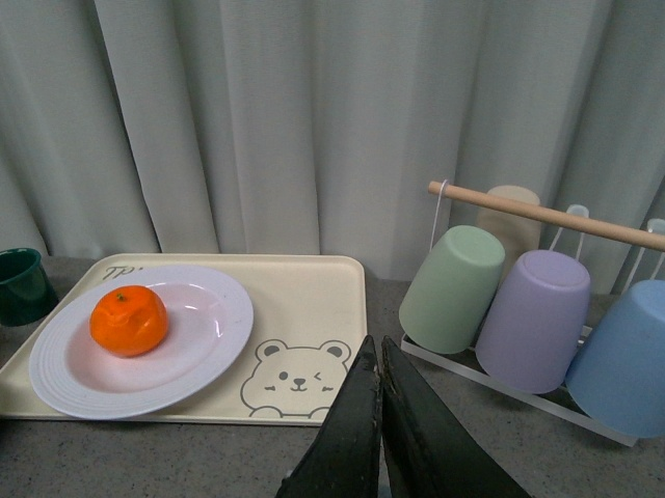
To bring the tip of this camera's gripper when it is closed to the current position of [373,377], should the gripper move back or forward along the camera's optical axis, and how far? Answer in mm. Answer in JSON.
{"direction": "back", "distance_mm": 17}

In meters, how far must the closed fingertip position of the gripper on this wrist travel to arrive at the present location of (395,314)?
0.42

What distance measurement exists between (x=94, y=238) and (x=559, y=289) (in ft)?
1.98

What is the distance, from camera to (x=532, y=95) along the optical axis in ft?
1.45

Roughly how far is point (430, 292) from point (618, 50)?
0.34 m

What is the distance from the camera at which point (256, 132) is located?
474mm

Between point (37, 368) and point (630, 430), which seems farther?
point (37, 368)

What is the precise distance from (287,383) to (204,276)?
188 mm

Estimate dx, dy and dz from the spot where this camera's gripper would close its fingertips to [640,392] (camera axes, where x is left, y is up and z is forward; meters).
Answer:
(-0.213, -0.077, 0.194)

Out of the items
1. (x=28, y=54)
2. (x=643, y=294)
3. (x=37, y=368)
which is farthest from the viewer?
(x=28, y=54)

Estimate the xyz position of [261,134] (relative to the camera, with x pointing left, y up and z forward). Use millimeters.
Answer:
(82, 138, 475)

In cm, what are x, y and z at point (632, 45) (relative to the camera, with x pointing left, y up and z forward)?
(-31.3, 21.9, 42.9)

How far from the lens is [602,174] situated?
49.9 centimetres

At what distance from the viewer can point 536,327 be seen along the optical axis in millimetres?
317

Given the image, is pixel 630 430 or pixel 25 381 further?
pixel 25 381

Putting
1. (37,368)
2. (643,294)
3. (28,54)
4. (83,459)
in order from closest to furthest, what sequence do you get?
(643,294), (83,459), (37,368), (28,54)

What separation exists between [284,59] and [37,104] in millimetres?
305

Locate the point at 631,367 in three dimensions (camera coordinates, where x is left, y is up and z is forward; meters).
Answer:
(-0.213, -0.082, 0.293)

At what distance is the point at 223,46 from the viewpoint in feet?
1.46

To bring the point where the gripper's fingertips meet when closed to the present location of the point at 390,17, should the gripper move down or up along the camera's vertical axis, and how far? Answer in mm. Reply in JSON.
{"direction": "up", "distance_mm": 256}

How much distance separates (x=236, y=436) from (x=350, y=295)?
0.23 m

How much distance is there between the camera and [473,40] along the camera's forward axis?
43.2 cm

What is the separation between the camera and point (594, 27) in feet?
1.31

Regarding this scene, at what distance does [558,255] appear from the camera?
33.0 centimetres

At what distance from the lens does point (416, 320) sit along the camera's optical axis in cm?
38.7

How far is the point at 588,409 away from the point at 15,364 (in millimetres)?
559

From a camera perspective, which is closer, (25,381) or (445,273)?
(445,273)
